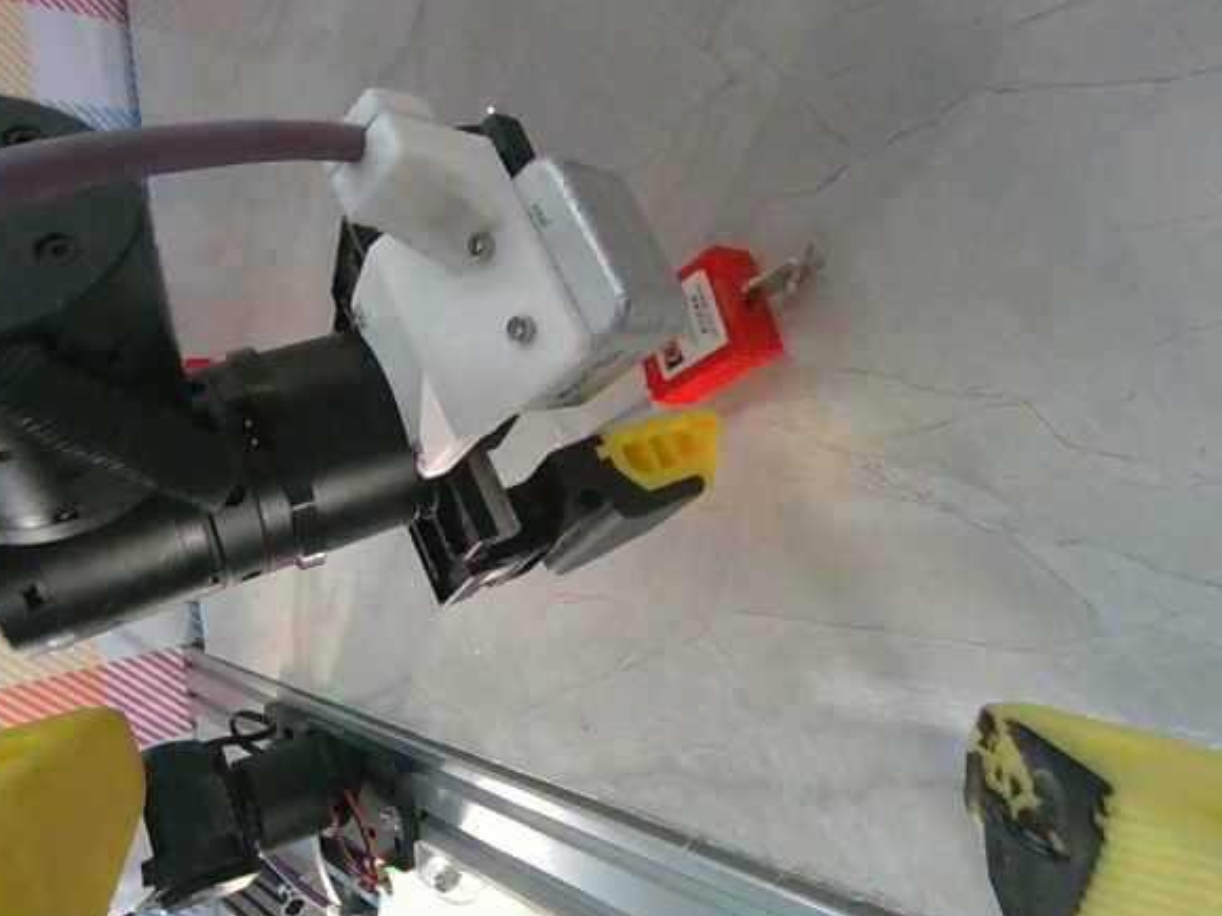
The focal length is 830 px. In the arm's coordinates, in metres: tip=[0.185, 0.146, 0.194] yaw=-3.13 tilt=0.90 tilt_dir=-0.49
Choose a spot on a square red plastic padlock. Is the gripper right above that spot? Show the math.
Square red plastic padlock: at (731, 334)
Spot straight below the gripper: (1071, 528)
Gap right in the image ~ -0.089 m
Gap up in the image ~ 0.054 m
Image right, in the arm's axes = (cos(yaw), sin(yaw)) = (cos(-3.13), sin(-3.13)) = (-1.000, -0.012)
Image up, in the arm's axes = (-sin(yaw), cos(yaw)) = (0.012, -1.000)
Move = gap right * image right + gap up * image up = -0.089 * (-1.000, -0.012) + 0.054 * (0.012, -1.000) = (0.090, -0.053) m
Goal = tip + move = (0.185, 0.146) + (0.090, -0.053) = (0.275, 0.093) m
Length of the move = sqrt(0.090**2 + (-0.053)**2) = 0.104 m
Lined up (within 0.02 m)? 0.104 >= 0.02, so no
